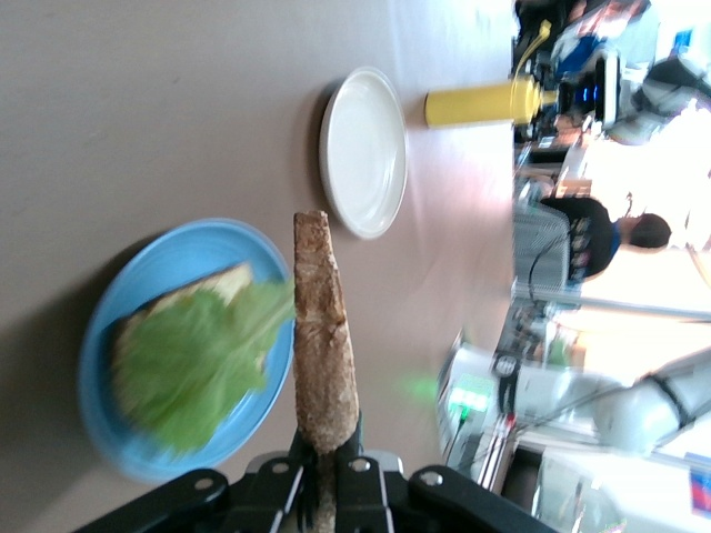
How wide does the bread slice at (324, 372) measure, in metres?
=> Roughly 0.018 metres.
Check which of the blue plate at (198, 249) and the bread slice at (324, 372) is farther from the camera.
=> Probably the blue plate.
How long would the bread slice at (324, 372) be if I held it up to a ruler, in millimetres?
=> Around 84 millimetres, longest side.
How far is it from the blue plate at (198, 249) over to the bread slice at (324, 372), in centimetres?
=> 24.7 centimetres
